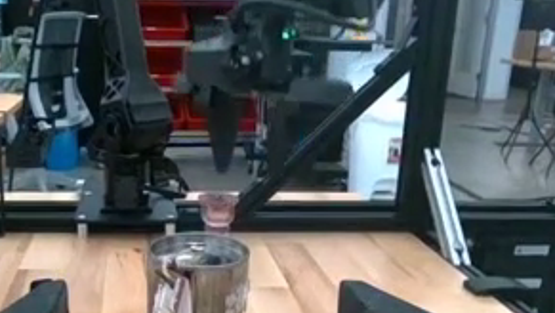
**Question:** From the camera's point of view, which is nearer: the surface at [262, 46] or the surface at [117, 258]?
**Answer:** the surface at [262, 46]

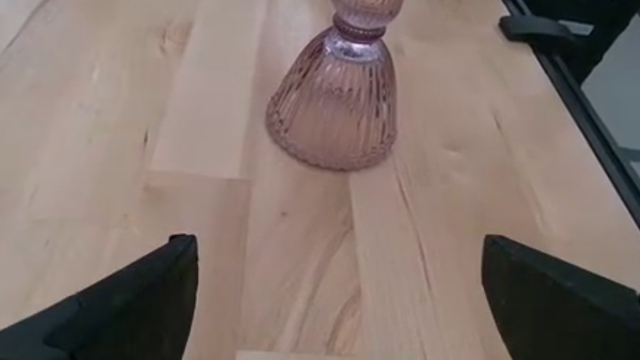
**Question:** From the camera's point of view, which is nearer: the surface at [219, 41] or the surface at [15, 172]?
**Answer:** the surface at [15, 172]

